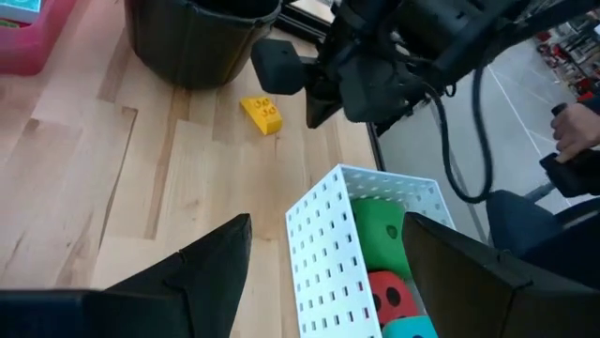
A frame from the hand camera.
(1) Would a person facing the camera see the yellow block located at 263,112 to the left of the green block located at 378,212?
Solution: No
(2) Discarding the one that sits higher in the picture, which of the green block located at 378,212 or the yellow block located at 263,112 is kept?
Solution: The green block
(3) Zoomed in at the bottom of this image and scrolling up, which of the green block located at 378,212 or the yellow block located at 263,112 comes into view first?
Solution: The green block
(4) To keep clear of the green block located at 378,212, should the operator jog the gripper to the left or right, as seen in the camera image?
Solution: Left
